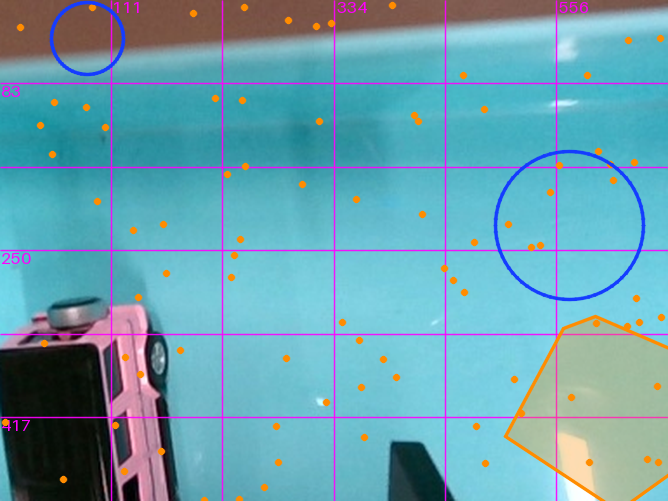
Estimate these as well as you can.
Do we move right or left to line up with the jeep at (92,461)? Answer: The answer is left.
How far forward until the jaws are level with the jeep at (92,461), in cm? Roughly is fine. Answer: That'd be 4 cm.
